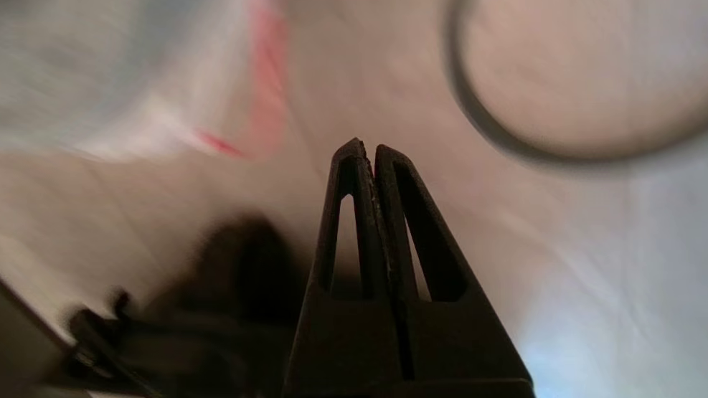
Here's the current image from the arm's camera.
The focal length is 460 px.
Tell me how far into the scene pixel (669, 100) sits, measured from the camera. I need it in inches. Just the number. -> 15.2
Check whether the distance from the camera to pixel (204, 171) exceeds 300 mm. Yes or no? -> Yes.
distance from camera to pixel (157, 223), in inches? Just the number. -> 24.4
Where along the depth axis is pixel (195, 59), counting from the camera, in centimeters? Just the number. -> 18.1
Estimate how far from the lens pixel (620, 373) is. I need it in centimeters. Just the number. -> 61.1
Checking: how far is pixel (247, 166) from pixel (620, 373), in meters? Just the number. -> 0.549
